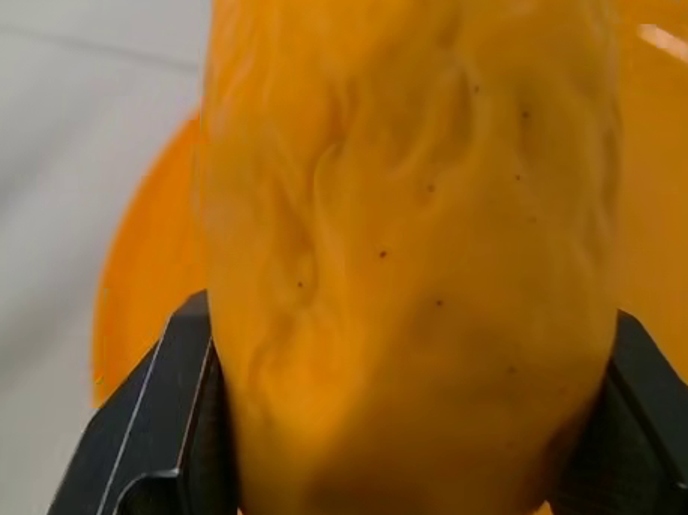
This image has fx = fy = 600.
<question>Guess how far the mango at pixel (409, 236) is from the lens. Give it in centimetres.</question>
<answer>5.7 centimetres</answer>
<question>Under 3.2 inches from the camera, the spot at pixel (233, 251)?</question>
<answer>yes</answer>
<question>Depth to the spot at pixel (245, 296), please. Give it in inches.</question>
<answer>2.5 inches</answer>
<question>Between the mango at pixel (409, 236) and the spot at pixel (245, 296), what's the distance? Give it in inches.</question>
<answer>0.7 inches</answer>
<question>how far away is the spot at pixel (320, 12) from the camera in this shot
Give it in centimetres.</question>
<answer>5.9 centimetres</answer>
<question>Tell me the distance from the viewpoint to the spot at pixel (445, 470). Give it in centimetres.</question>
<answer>6.1 centimetres</answer>
